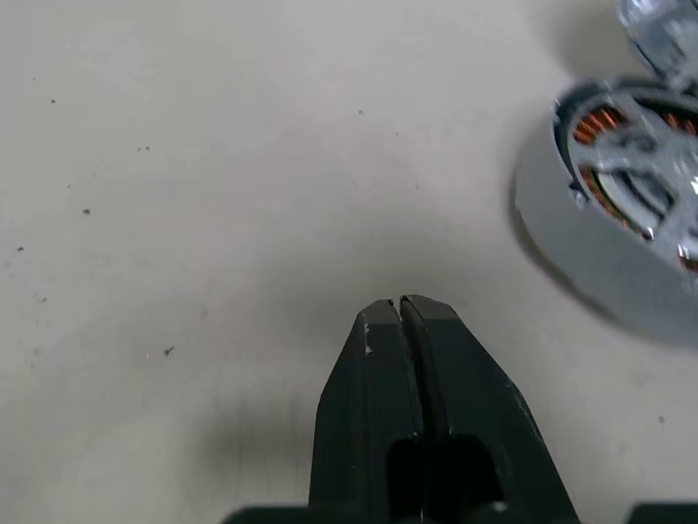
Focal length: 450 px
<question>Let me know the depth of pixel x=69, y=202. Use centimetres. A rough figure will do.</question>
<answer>approximately 14 cm</answer>
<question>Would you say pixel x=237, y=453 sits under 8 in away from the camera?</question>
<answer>yes</answer>
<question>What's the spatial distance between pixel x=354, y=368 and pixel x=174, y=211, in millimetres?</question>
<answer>approximately 90 mm</answer>
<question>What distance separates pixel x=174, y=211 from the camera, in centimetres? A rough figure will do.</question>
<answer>approximately 14 cm</answer>
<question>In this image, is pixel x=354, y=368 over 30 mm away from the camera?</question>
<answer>yes</answer>
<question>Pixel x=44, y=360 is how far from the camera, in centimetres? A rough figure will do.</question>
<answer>approximately 11 cm</answer>
